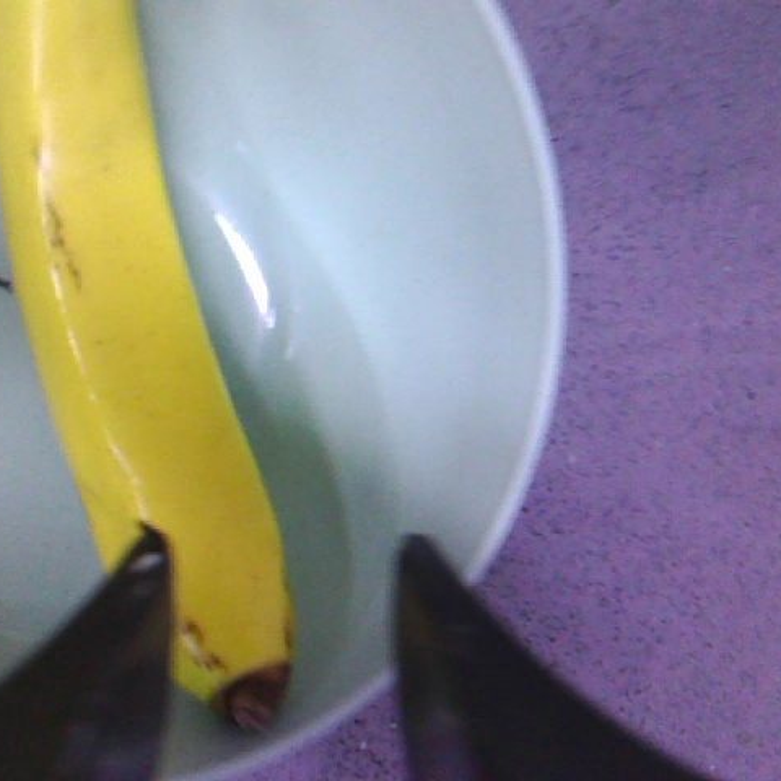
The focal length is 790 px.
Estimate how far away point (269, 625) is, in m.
0.16
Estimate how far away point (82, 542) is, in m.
0.21
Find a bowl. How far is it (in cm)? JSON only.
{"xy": [357, 150], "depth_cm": 21.9}
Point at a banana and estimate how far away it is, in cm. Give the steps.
Pixel: (153, 440)
Opposite edges: (45, 385), (209, 339)
Apparent size = sqrt((209 - 45)**2 + (385 - 339)**2) = 170 px
Actual size ~ 3.9 cm
Distance from the camera = focal length * actual size / apparent size = 790 * 3.9 / 170 = 18.1 cm
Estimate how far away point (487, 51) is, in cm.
18.4
